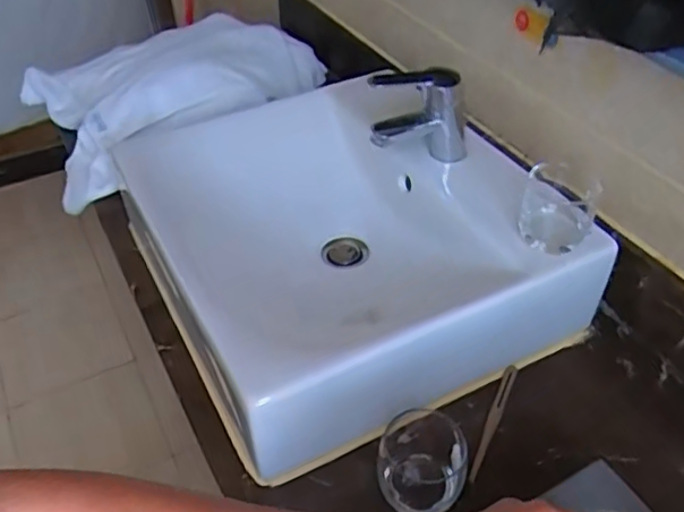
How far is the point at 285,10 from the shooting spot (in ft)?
4.53

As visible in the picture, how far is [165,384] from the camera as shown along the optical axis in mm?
1591

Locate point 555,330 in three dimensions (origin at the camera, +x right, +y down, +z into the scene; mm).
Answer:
(242, 84, 733)

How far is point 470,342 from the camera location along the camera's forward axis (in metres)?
0.66

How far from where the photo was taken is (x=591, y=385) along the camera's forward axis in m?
0.71

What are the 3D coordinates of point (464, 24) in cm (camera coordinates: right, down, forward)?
(17.8, -33.5, 93.3)

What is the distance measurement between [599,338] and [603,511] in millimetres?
331

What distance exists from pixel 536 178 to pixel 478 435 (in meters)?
0.27

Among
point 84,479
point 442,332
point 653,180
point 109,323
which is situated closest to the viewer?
point 84,479

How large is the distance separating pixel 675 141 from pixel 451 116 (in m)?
0.24

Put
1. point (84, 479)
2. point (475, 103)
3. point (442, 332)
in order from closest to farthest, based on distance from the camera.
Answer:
1. point (84, 479)
2. point (442, 332)
3. point (475, 103)

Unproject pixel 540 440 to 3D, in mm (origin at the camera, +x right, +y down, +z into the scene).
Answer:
(203, 188, 659)

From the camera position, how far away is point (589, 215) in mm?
663

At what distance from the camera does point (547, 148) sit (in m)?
0.84

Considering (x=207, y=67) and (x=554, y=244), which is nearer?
(x=554, y=244)

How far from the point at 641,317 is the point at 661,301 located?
0.04 m

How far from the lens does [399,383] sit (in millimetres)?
638

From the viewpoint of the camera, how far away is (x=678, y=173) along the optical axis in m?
0.67

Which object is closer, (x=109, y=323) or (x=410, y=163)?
(x=410, y=163)

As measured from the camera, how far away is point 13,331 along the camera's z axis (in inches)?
64.72

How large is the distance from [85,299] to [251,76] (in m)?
0.96

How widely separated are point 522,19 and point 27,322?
4.685 feet

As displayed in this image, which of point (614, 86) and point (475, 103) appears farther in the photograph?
point (475, 103)
